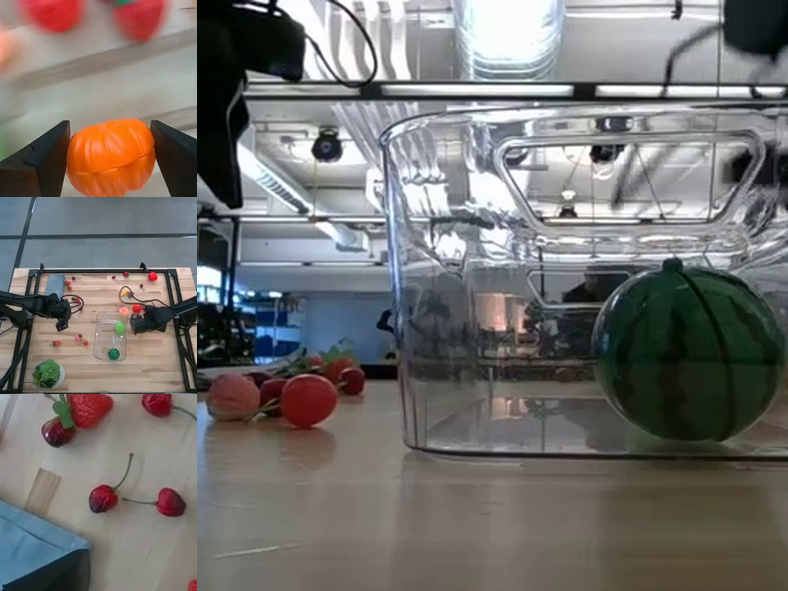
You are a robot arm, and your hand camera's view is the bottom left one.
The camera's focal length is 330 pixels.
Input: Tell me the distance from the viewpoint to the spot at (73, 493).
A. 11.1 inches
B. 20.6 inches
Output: A
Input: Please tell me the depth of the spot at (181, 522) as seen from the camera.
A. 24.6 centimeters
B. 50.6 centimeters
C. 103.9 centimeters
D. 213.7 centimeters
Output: A
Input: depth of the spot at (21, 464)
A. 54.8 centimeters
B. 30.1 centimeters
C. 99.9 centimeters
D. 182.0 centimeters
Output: B
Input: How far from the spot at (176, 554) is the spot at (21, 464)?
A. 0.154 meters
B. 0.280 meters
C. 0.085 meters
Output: A
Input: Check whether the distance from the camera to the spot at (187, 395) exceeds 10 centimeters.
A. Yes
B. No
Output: A
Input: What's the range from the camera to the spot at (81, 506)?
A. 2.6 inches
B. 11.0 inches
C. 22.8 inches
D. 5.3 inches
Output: B
